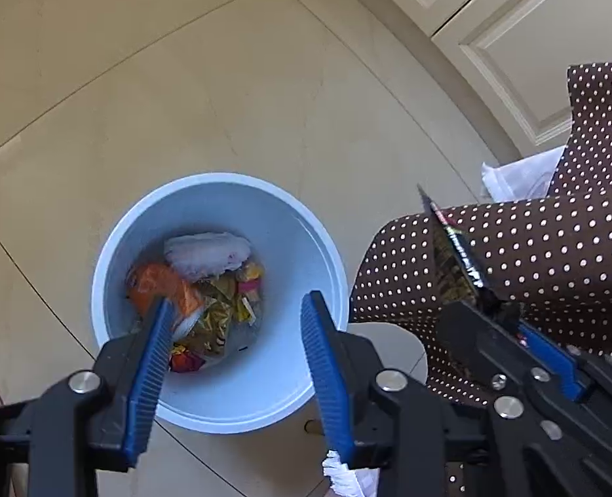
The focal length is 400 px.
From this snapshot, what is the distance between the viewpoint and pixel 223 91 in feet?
2.220

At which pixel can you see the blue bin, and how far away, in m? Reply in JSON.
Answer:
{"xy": [323, 251], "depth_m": 0.412}

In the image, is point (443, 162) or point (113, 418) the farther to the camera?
point (443, 162)

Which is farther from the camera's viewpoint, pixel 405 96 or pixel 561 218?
pixel 405 96

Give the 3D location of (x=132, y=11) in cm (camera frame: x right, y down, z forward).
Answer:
(-32.1, -45.6, 62.5)

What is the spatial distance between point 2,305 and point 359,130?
0.718 metres

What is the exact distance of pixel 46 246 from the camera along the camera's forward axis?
0.510 meters

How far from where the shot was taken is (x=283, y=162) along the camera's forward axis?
2.302 feet

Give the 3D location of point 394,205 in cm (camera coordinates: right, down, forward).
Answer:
(17.7, -8.3, 79.2)

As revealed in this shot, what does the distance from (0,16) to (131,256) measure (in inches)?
24.22

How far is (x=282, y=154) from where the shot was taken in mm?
705

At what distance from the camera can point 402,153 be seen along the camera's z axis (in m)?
0.826

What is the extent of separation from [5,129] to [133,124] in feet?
0.740

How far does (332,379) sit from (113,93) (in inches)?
26.18

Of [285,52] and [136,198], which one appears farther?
[285,52]

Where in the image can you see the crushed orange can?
(162,290)

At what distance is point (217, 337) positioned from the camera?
20.96 inches

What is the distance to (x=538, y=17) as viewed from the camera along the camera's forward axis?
0.614 meters

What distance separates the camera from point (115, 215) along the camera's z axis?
0.564 metres
